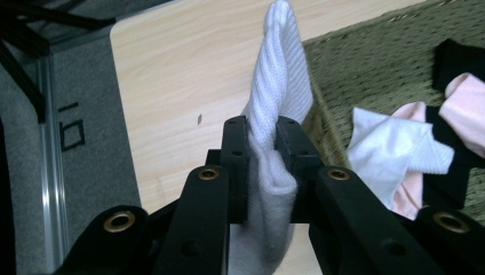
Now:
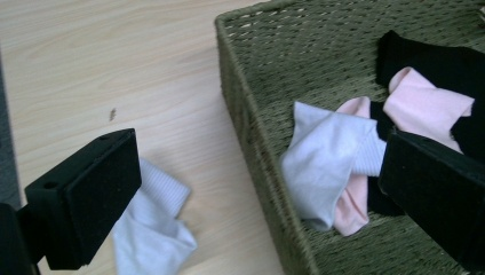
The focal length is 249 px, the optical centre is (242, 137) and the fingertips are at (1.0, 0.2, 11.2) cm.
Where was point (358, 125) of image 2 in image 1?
[414, 128]
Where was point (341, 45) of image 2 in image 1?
[397, 55]
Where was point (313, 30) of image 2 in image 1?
[372, 47]
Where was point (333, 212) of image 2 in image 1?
[391, 201]
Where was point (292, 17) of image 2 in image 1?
[355, 39]
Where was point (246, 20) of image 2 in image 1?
[318, 45]
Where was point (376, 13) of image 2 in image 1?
[433, 27]
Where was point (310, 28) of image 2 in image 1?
[370, 45]
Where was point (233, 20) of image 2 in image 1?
[308, 46]
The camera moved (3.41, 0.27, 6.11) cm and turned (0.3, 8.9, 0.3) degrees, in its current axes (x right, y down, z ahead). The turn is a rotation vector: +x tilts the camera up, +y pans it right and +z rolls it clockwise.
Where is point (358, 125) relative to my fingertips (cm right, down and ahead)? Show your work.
In image 1: (414, 128)
Lens distortion: small
Without the rotation = (414, 128) rotated by (-0.3, -8.9, -0.3) degrees = (362, 129)
Disparity in x = 362 - 358 = 4 px, too small to triangulate
Depth ≈ 24.9 cm
Right of the camera = (x - centre x) · depth / focal length = (358 - 242) · 24.9 / 249 = 11.6 cm
Down from the camera = (y - centre y) · depth / focal length = (125 - 137) · 24.9 / 249 = -1.2 cm
Offset = (right, down, depth) - fingertips = (11.6, -1.2, 24.9) - (1.0, 0.2, 11.2) = (10.6, -1.4, 13.7) cm
Would closing now pinch that exact spot? no
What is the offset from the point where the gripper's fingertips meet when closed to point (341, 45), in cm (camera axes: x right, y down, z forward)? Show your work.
In image 1: (397, 55)
Lens distortion: small
Without the rotation = (397, 55) rotated by (-0.3, -8.9, -0.3) degrees = (347, 62)
Disparity in y = 62 - 45 = 17 px
Pixels from centre = 62 - 137 = -75 px
Depth = (focal length · move down - pixels from centre · move ahead) / disparity = (249 · 0.27 - (-75) · 6.11) / 17 = (67.23 - (-458.25)) / 17 = 525.48 / 17 = 30.9 cm
Right of the camera = (x - centre x) · depth / focal length = (341 - 242) · 30.9 / 249 = 12.3 cm
Down from the camera = (y - centre y) · depth / focal length = (45 - 137) · 30.9 / 249 = -11.4 cm
Offset = (right, down, depth) - fingertips = (12.3, -11.4, 30.9) - (1.0, 0.2, 11.2) = (11.3, -11.6, 19.7) cm
Would closing now pinch that exact spot? no
